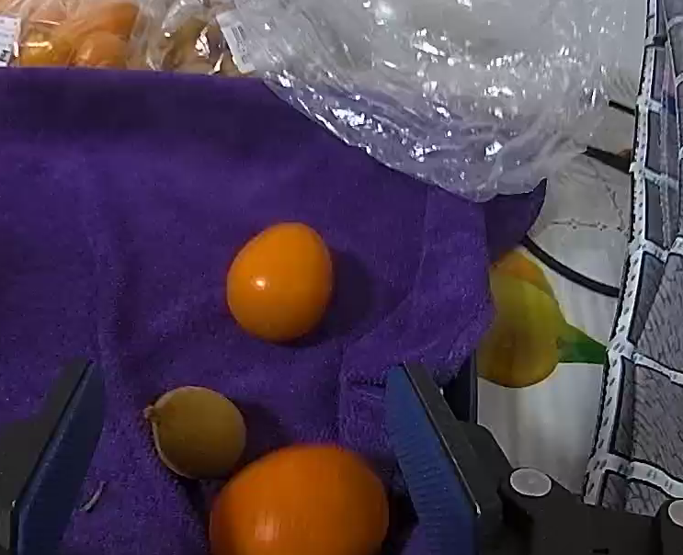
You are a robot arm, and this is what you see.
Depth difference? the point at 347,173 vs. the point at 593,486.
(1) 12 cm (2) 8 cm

2

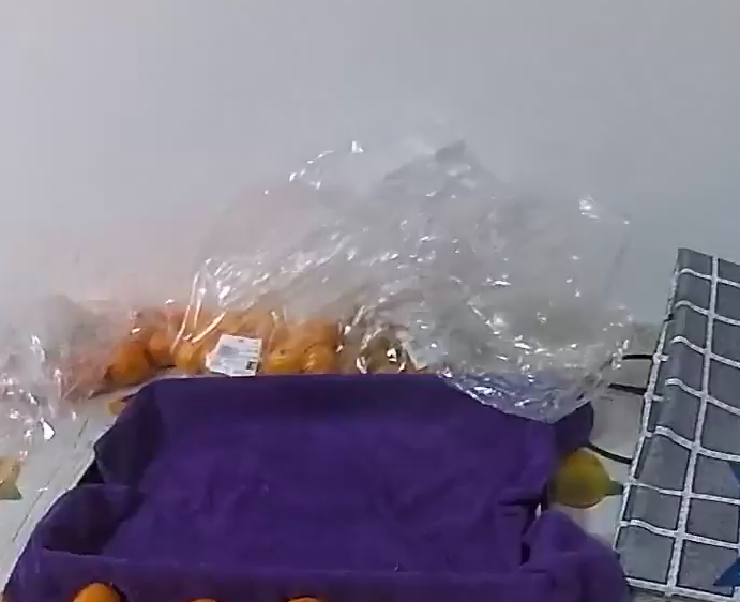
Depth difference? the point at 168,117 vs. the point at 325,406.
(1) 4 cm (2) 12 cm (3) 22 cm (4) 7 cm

2

